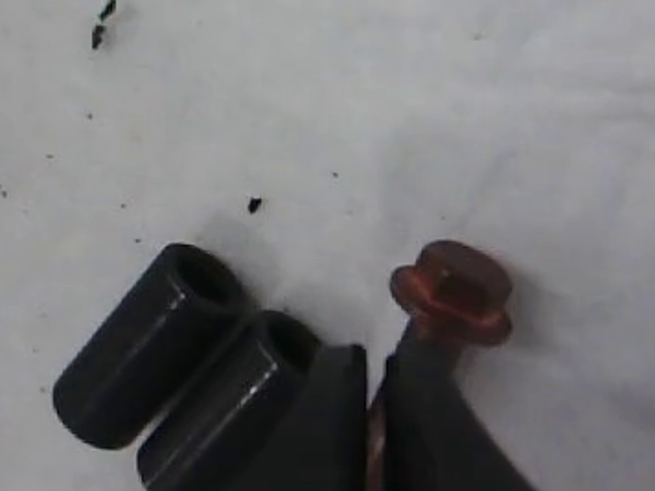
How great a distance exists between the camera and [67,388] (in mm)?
163

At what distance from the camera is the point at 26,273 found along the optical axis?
0.181m

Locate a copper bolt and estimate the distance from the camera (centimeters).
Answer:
(453, 293), 13.9 centimeters

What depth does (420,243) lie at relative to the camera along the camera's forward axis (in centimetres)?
15.7

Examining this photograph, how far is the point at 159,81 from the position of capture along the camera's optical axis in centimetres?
16.6

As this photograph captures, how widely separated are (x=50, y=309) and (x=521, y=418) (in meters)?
0.091

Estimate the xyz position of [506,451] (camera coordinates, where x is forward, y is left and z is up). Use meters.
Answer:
(0.158, -0.031, -0.035)

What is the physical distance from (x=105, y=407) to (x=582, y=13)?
0.104 metres

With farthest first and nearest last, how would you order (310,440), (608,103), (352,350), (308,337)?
1. (308,337)
2. (608,103)
3. (352,350)
4. (310,440)

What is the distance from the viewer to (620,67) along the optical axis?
141mm

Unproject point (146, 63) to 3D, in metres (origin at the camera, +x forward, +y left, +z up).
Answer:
(0.166, 0.034, 0.034)

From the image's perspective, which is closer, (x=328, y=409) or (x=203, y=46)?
(x=328, y=409)

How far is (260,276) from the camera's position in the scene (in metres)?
0.167

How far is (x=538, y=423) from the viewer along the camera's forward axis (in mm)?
156

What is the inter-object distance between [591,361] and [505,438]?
20 mm

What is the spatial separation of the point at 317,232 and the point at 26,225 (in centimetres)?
5.9

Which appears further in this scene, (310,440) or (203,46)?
(203,46)

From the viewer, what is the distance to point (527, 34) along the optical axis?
145 mm
